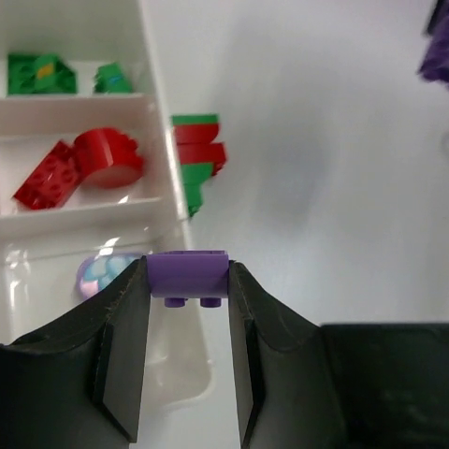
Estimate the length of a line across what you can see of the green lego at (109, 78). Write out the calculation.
Actual size ≈ 2.7 cm
Opposite edges: (94, 78), (125, 78)
Size in pixels = 125 - 94 = 31 px
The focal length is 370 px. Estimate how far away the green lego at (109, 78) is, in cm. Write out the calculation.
Depth = focal length × actual size / size in pixels = 370 × 2.7 / 31 = 32.2 cm
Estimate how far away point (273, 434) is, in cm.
6.7
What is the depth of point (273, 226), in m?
0.374
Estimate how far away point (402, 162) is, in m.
0.445
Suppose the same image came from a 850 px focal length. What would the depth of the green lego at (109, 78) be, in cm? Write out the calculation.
Depth = focal length × actual size / size in pixels = 850 × 2.7 / 31 = 74.0 cm
